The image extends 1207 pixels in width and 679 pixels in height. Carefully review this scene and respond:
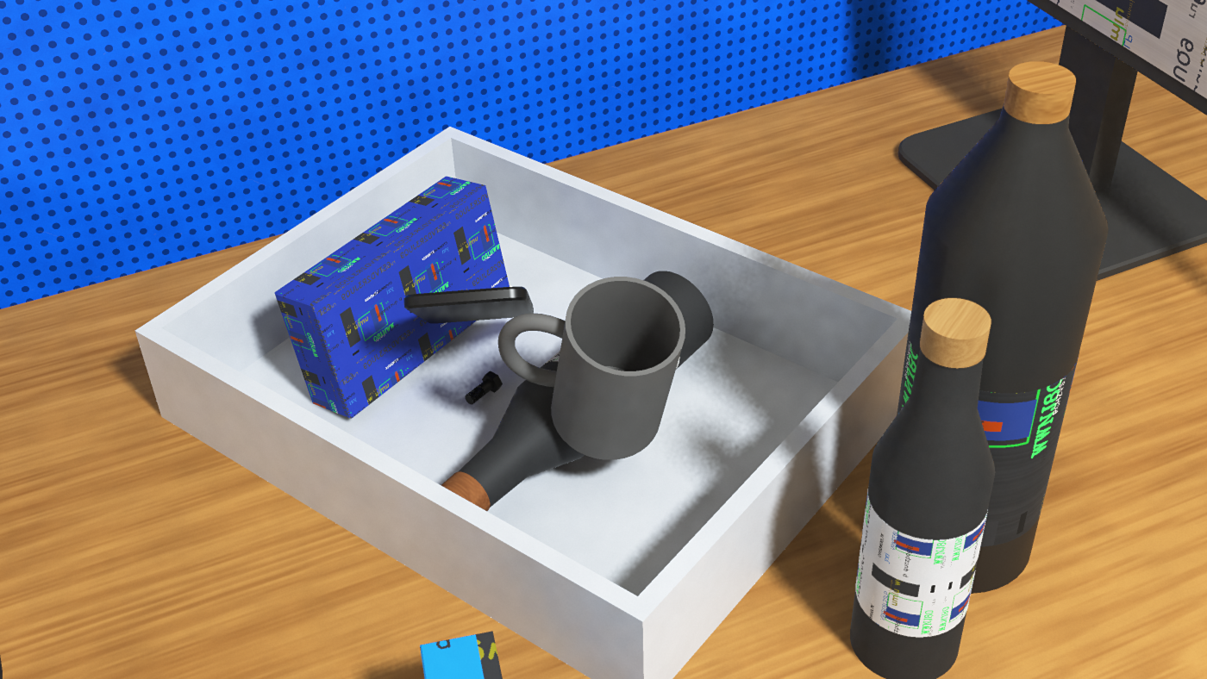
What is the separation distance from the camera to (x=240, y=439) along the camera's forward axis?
0.90m

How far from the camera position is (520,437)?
863mm

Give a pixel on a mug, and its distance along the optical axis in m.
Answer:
(614,340), 0.862 m

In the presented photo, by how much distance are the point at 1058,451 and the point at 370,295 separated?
45.2cm

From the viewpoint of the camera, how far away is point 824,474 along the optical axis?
2.826 ft

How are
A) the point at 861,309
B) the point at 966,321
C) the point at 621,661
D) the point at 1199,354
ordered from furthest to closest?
the point at 1199,354 > the point at 861,309 > the point at 621,661 > the point at 966,321

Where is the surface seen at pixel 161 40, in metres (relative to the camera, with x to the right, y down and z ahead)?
(-0.339, -0.230, 1.097)

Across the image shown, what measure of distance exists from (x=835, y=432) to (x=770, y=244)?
27.3cm

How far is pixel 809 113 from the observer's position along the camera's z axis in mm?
1235

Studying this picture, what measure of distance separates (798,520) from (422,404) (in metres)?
0.27

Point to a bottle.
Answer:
(1031, 286)

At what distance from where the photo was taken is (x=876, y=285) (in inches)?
41.21

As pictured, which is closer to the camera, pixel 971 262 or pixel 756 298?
pixel 971 262

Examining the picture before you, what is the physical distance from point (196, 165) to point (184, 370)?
0.33 metres

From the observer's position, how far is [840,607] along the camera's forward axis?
0.82 metres

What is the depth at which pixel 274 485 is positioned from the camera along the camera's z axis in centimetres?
90.7

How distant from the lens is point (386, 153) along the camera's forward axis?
124.0 cm

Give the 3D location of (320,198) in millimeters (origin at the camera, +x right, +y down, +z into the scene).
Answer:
(-245, -122, 1239)

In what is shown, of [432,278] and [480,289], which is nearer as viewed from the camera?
[480,289]
